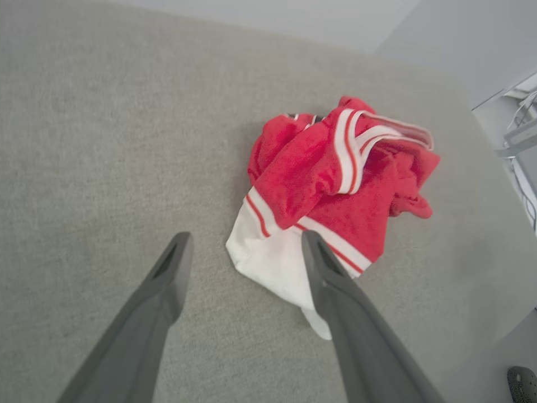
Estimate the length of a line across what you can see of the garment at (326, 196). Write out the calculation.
Actual size ≈ 18.6 cm
Endpoints: (258, 282), (388, 119)
Apparent size = √((388 - 258)² + (282 - 119)²) = 208 px
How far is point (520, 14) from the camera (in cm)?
72.5
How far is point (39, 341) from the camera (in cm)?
16.1
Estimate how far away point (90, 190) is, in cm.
20.1
